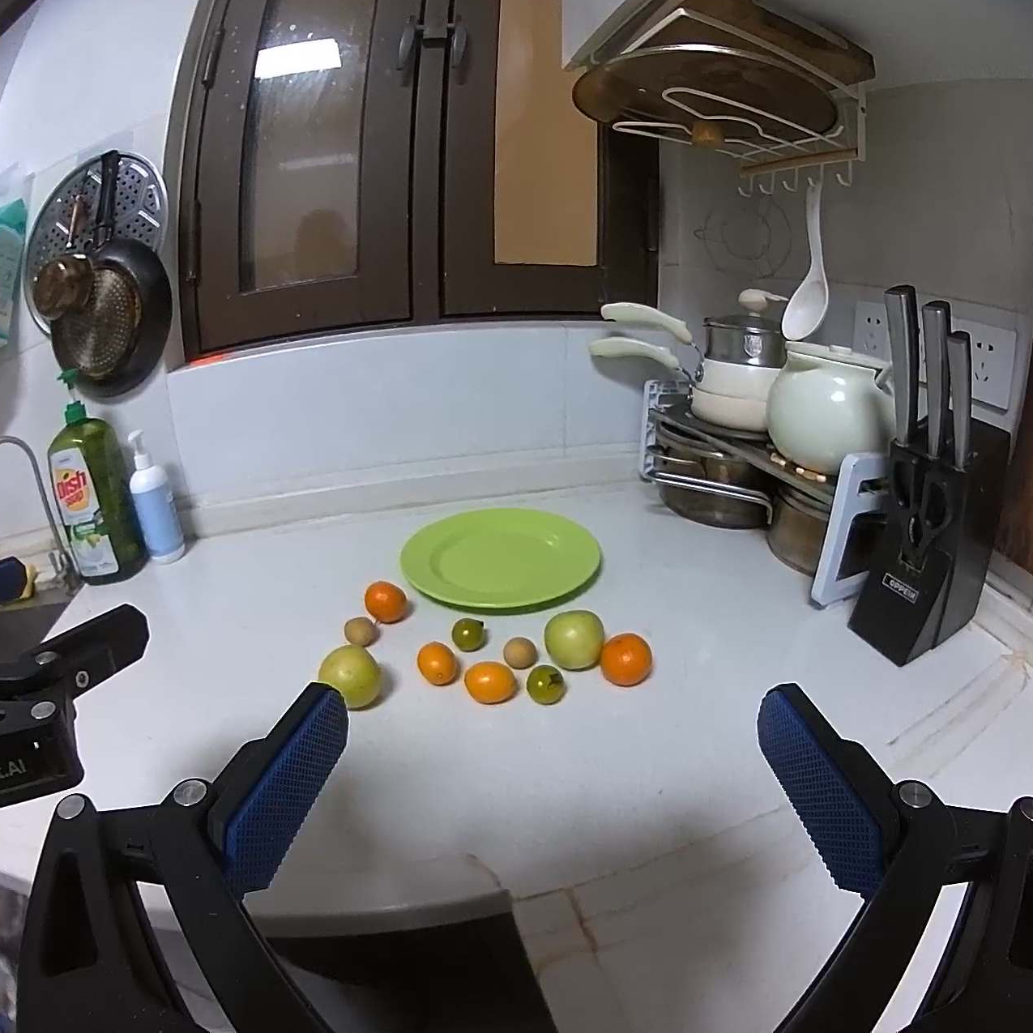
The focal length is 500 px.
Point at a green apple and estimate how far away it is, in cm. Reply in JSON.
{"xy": [575, 636], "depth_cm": 38.7}
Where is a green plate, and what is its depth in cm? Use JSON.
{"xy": [480, 559], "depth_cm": 56.2}
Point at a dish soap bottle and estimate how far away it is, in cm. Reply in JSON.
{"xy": [151, 493], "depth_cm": 49.7}
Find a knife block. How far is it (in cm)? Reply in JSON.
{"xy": [917, 599], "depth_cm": 36.7}
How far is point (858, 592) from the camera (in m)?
0.489
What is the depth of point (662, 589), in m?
0.520
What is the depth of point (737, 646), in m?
0.431
